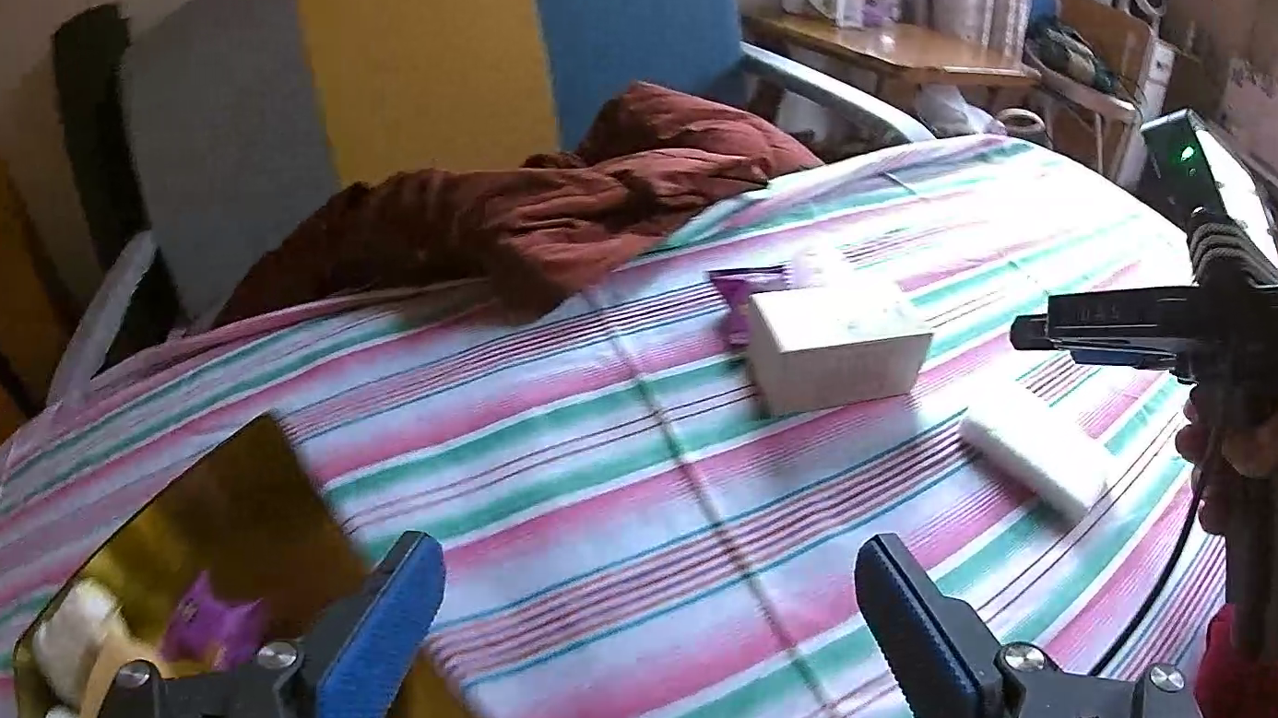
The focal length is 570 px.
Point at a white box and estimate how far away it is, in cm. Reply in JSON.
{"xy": [822, 347], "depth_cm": 28.6}
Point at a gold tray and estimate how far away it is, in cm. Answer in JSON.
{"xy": [243, 517], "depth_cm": 27.1}
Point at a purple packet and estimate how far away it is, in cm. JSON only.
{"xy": [735, 335], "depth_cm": 35.2}
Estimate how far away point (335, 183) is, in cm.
78.9
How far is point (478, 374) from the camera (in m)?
0.349
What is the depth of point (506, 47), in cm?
78.5
